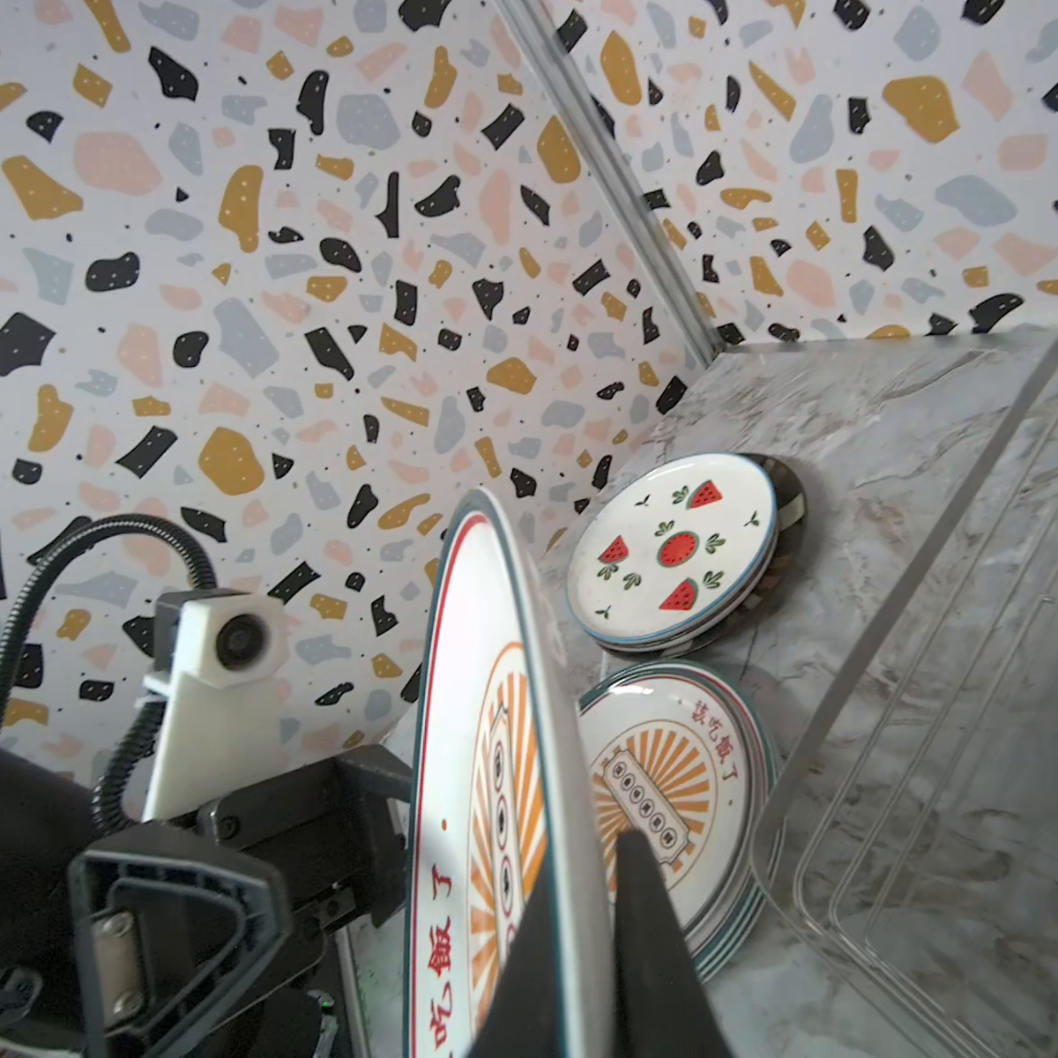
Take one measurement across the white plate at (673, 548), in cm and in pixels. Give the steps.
Actual size ~ 20.2 cm
Edges: (568, 600), (774, 501)
Apparent size = sqrt((774 - 568)**2 + (600 - 501)**2) = 229 px
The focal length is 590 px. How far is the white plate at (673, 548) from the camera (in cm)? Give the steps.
Distance = focal length * actual size / apparent size = 590 * 20.2 / 229 = 52.0 cm
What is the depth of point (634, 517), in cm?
59.5
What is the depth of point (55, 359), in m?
0.544
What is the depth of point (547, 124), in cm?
70.4
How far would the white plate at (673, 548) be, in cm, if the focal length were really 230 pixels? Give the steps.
Distance = focal length * actual size / apparent size = 230 * 20.2 / 229 = 20.3 cm
